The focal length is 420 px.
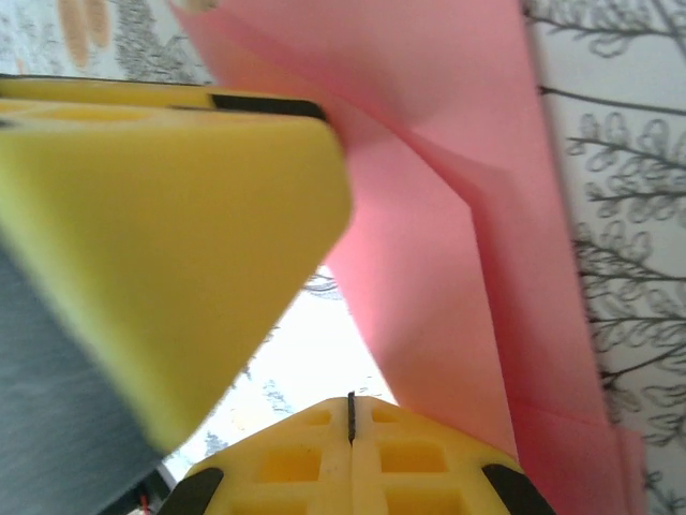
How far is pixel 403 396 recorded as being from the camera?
9.6 cm

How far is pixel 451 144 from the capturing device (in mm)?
72

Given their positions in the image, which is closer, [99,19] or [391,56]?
[391,56]

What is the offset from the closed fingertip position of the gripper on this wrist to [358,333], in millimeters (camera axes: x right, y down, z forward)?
(2, -16, 14)

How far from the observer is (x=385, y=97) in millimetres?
79

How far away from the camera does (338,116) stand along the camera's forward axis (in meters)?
0.086

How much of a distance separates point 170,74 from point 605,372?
15.2 cm

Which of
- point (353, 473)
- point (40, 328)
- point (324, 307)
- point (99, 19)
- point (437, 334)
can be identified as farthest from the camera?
point (99, 19)

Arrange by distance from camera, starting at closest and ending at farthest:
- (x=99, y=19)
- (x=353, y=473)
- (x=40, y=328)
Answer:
(x=40, y=328) → (x=353, y=473) → (x=99, y=19)

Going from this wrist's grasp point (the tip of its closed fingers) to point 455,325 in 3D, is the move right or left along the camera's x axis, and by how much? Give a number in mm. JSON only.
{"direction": "right", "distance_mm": 20}

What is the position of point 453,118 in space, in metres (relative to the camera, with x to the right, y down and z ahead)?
(0.018, -0.023, 0.071)

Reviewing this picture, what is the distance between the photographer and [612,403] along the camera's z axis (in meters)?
0.065

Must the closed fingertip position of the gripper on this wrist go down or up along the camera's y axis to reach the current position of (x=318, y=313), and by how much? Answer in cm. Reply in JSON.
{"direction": "up", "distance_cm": 2.0}

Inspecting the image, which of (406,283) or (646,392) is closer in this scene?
(646,392)

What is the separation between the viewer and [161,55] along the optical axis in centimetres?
14.5

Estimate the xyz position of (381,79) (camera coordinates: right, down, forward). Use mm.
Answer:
(7, -34, 79)

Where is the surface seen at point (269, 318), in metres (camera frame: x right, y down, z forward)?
(-0.009, 0.007, 0.051)

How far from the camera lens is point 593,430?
0.068 m

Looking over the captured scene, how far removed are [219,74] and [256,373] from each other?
0.346 ft

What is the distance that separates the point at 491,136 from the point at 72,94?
0.074 m

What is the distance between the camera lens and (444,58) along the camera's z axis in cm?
6.9

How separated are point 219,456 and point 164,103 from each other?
0.201 feet

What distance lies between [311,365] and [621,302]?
89 mm

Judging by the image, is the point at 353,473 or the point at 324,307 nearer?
the point at 353,473

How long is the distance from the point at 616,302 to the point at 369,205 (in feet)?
0.156

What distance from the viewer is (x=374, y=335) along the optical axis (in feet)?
0.325

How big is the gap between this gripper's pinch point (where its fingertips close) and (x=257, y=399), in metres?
0.085
